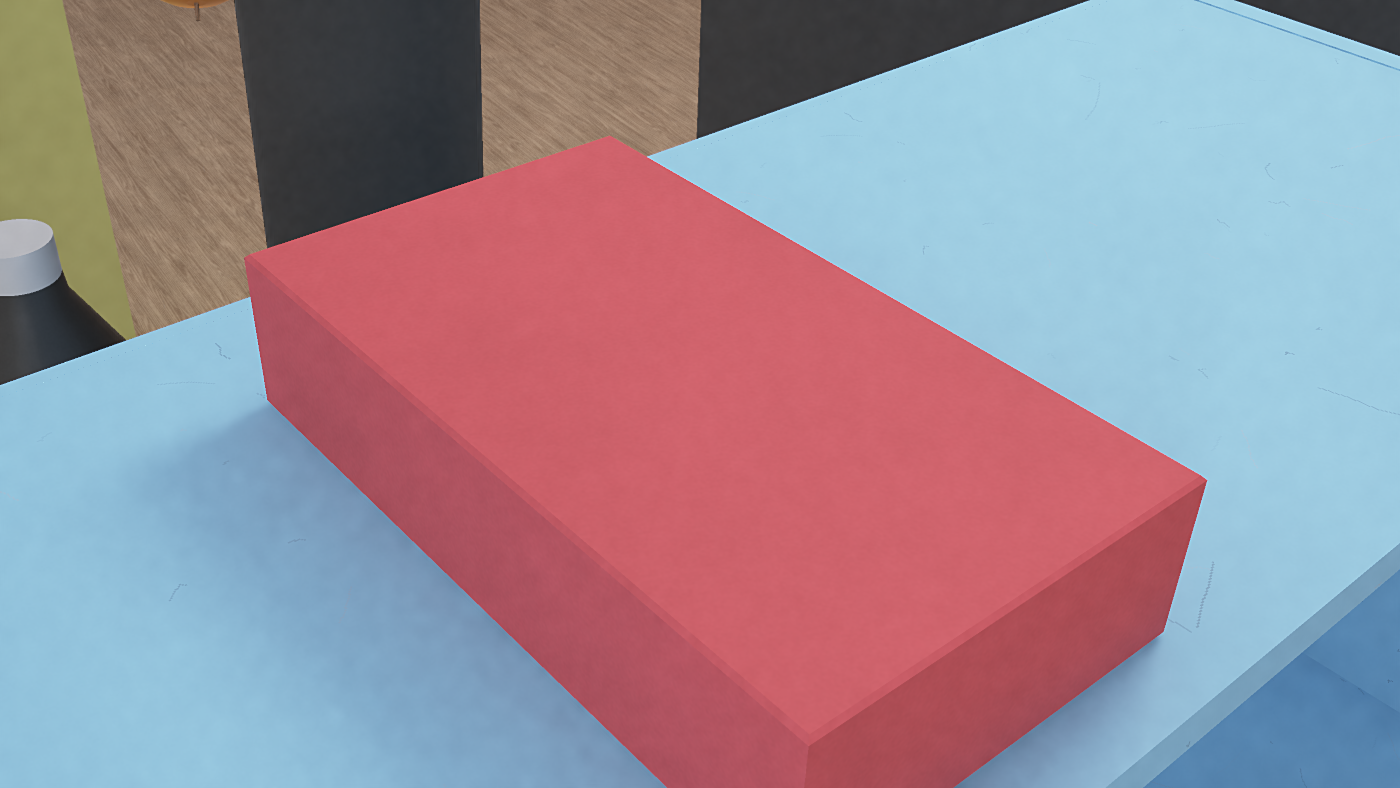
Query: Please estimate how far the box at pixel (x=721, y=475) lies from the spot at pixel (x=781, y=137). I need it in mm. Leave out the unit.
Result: 184
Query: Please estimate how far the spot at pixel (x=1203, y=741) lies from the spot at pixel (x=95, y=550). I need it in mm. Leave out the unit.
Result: 377
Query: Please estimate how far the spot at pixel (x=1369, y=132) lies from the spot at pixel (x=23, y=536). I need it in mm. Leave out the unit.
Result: 338
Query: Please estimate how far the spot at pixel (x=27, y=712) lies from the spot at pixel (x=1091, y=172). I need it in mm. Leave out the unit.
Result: 268
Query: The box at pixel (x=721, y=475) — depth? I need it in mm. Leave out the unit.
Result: 218
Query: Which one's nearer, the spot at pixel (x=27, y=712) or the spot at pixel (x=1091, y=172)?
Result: spot at pixel (x=27, y=712)
